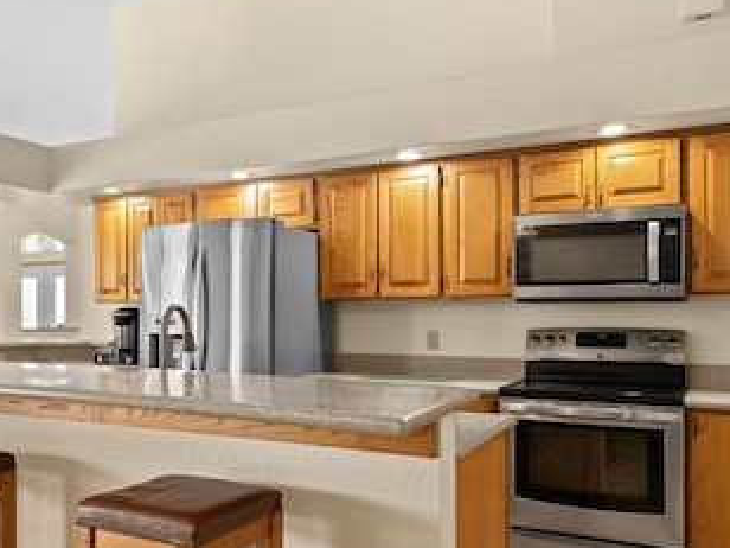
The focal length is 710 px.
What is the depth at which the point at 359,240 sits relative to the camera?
162 inches

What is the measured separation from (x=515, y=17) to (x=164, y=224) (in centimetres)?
242

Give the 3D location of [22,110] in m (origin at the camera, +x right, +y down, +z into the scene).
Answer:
(-3.31, -1.57, 6.66)

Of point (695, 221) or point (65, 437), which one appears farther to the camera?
point (695, 221)

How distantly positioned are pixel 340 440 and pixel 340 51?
324 centimetres

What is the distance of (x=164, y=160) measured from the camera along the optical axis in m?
4.39

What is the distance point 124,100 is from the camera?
16.8 feet

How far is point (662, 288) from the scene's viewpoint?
3386 millimetres

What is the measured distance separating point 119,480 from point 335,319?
95.3 inches

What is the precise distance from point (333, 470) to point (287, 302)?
2.20 m

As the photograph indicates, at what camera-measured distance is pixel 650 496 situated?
3096mm

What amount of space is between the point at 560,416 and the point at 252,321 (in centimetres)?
167

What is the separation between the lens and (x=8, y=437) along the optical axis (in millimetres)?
2331

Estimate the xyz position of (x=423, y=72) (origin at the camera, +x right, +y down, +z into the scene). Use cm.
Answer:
(31, -115, 424)

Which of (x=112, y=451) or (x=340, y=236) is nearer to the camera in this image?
(x=112, y=451)

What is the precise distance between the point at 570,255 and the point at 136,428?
2.33 m

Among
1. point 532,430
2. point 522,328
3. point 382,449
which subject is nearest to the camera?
point 382,449

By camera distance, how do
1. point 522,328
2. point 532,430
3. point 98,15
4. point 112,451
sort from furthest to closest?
point 98,15 → point 522,328 → point 532,430 → point 112,451

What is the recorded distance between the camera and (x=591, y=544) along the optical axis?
316 cm

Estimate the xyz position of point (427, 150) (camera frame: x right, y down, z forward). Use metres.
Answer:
(0.31, -0.63, 3.81)

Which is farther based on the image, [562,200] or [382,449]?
[562,200]

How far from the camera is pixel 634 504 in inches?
123

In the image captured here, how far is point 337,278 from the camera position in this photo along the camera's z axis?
163 inches
